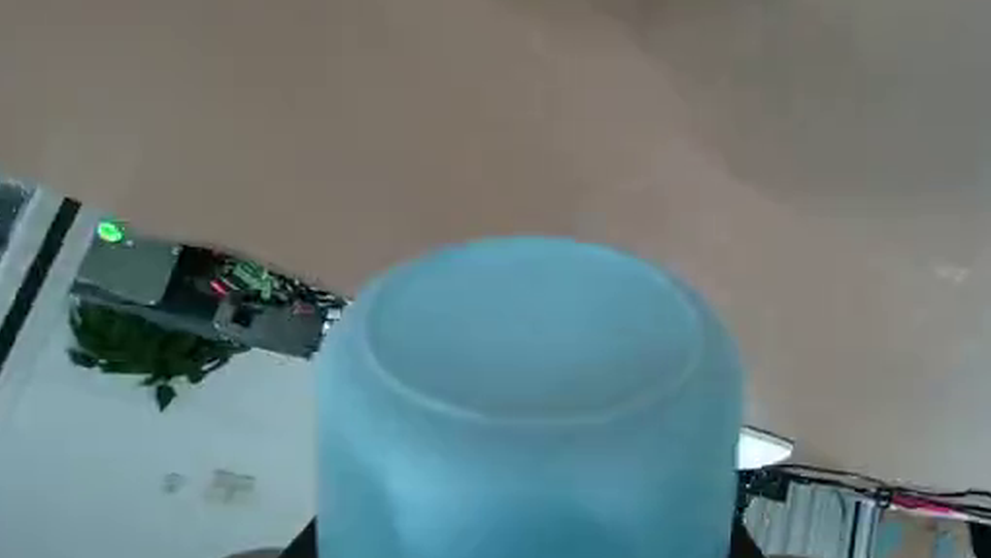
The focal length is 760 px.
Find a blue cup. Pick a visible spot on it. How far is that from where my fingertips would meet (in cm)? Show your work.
Where the fingertips would meet: at (538, 498), depth ≈ 15.6 cm
Blue cup: at (529, 397), depth ≈ 8.3 cm
Ahead = object depth - fingertip depth = 8.3 - 15.6 = -7.3 cm
Right of the fingertips ≈ 0.3 cm
Down from the fingertips ≈ -3.5 cm
Distance = sqrt(ahead^2 + right^2 + down^2) = sqrt((-7.3)^2 + 0.3^2 + (-3.5)^2) = 8.1 cm
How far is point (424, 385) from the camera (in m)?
0.084
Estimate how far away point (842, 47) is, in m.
0.143
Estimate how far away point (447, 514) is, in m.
0.078
